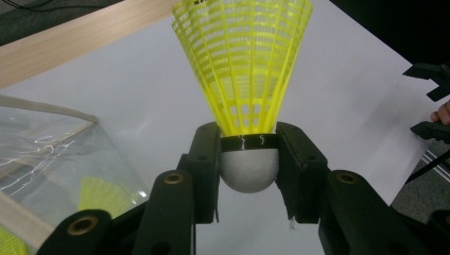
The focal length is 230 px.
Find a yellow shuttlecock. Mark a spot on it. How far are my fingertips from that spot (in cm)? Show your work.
Where the fingertips would meet: at (244, 142), depth ≈ 11.4 cm
Yellow shuttlecock: at (103, 196), depth ≈ 29.3 cm
Ahead = object depth − fingertip depth = 29.3 − 11.4 = 17.9 cm
Right of the fingertips ≈ -16.5 cm
Down from the fingertips ≈ 8.0 cm
Distance = √(ahead² + right² + down²) = √(17.9² + (-16.5)² + 8.0²) = 25.6 cm
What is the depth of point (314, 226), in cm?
32.4
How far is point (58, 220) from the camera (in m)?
0.276
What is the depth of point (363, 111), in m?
0.423
